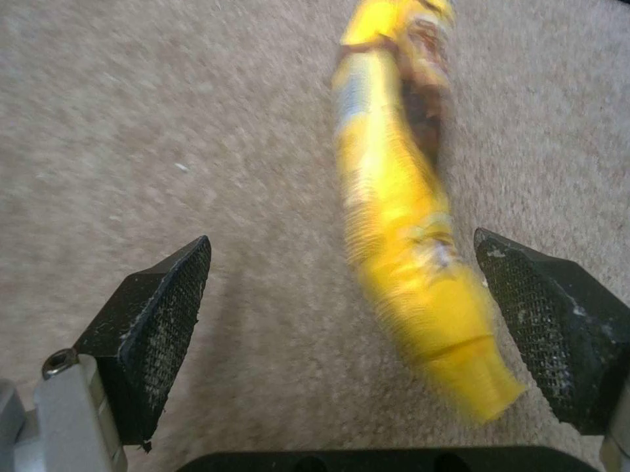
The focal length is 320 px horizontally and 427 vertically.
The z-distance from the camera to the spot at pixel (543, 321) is 91mm.
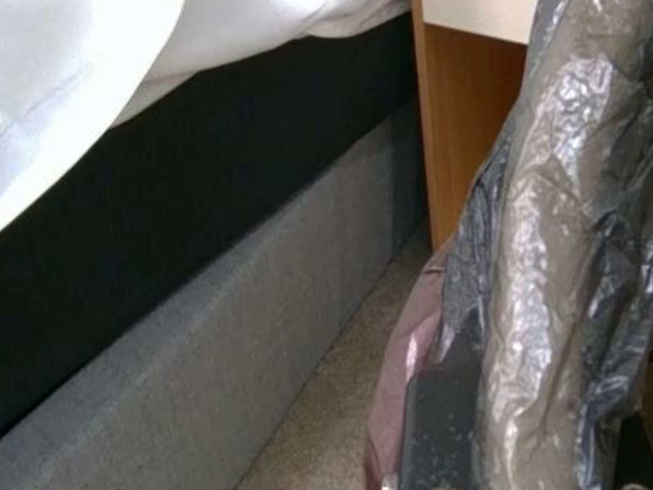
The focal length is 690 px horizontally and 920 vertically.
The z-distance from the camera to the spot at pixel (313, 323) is 742mm.
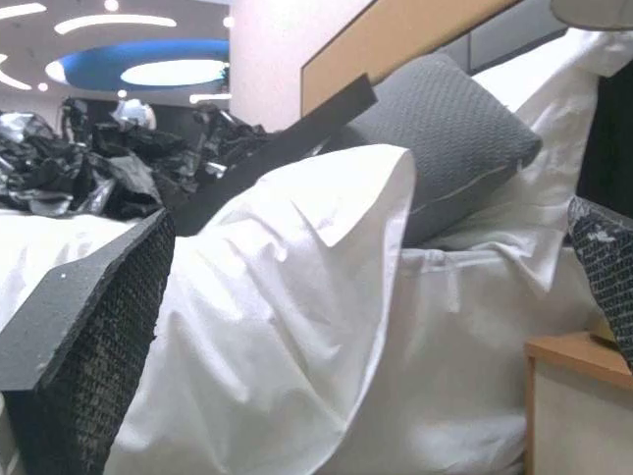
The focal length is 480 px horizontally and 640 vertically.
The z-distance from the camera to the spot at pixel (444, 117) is 666mm.
